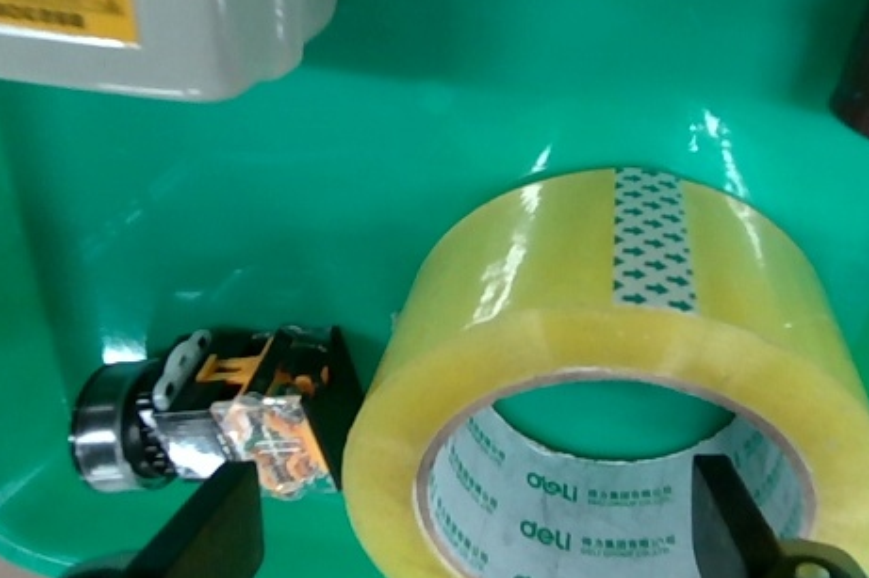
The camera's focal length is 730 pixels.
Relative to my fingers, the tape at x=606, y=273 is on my right.
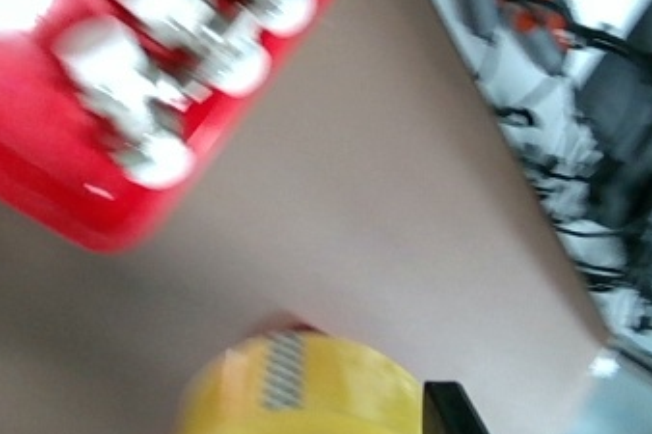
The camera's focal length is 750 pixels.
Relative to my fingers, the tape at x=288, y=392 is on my right.
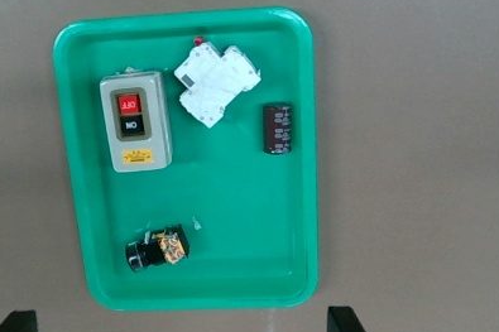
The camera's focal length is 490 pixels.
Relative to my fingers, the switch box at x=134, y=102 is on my left.
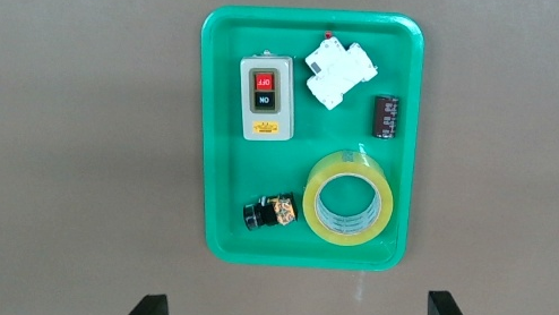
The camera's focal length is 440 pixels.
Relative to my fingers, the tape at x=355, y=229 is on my right.
